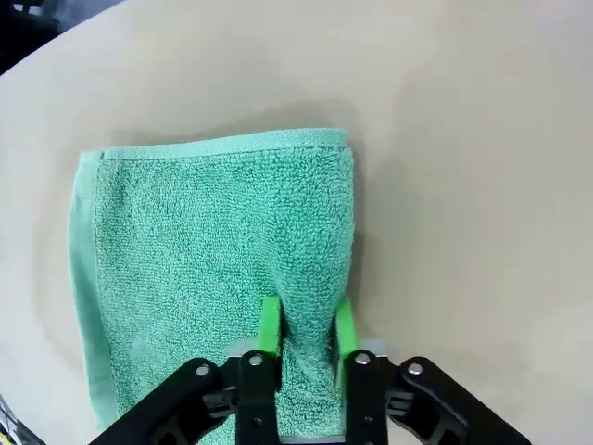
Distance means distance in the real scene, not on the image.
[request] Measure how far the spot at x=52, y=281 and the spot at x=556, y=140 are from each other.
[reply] ~14.5 inches
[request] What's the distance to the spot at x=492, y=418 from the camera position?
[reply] ~2.8 inches
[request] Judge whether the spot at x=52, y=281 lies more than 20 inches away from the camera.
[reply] no
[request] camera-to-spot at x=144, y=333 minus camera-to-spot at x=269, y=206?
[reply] ~1.1 inches
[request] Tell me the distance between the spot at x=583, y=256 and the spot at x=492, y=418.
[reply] ~4.2 inches
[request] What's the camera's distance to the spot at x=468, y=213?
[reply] ~5.3 inches
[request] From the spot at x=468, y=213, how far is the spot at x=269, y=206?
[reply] ~3.4 inches
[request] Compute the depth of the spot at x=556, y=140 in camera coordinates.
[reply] ~4.5 inches
